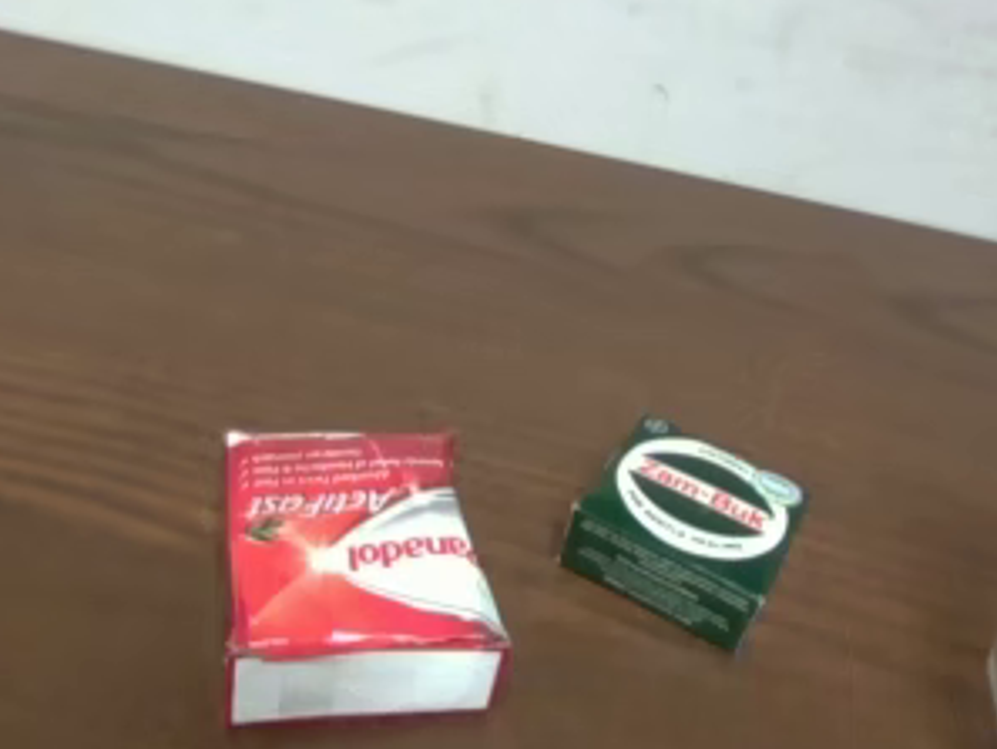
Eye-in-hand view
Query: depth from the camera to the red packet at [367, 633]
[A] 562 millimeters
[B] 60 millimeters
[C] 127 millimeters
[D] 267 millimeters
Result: D
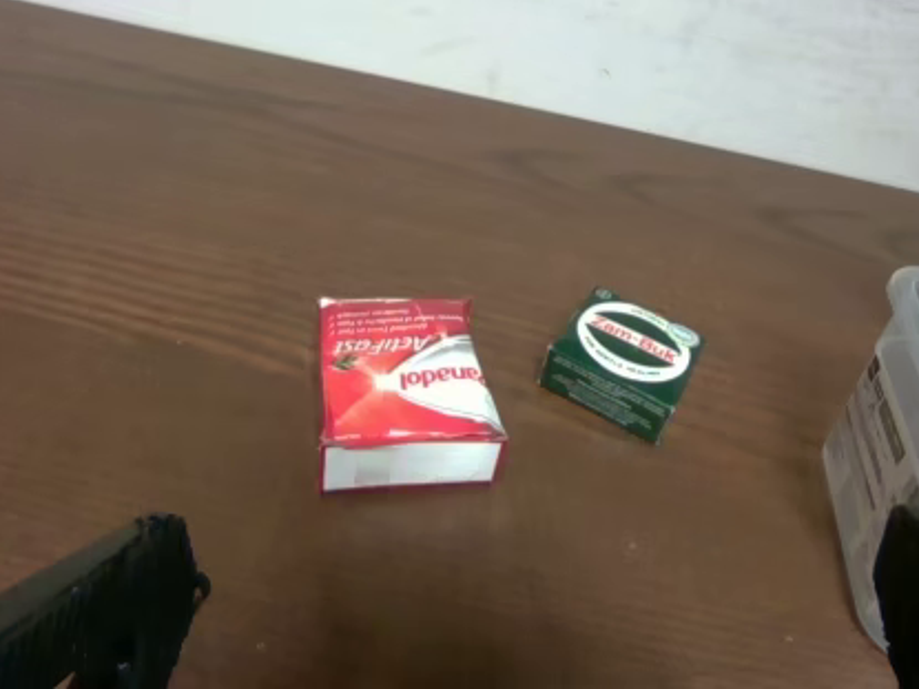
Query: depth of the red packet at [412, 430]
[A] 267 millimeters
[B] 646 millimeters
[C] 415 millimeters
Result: A
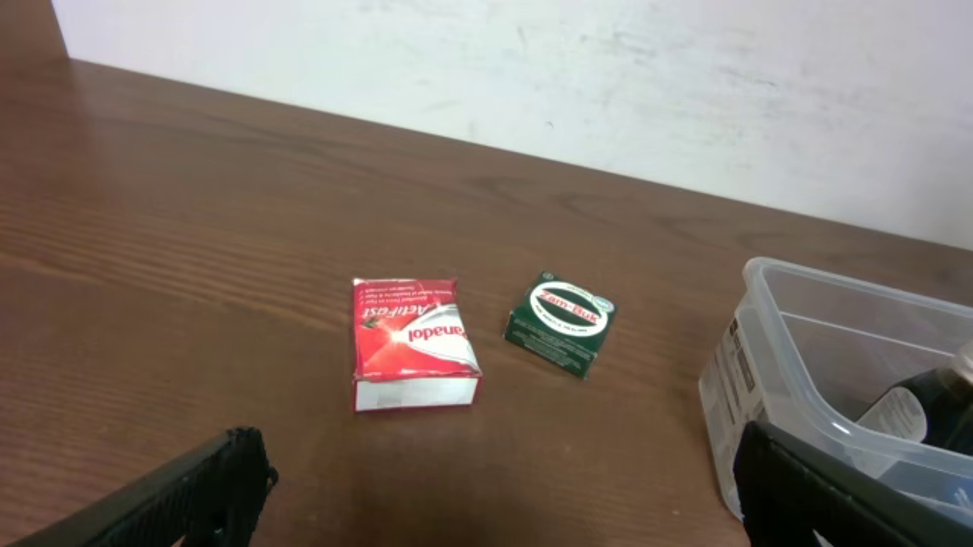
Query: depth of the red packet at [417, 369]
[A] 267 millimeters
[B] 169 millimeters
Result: A
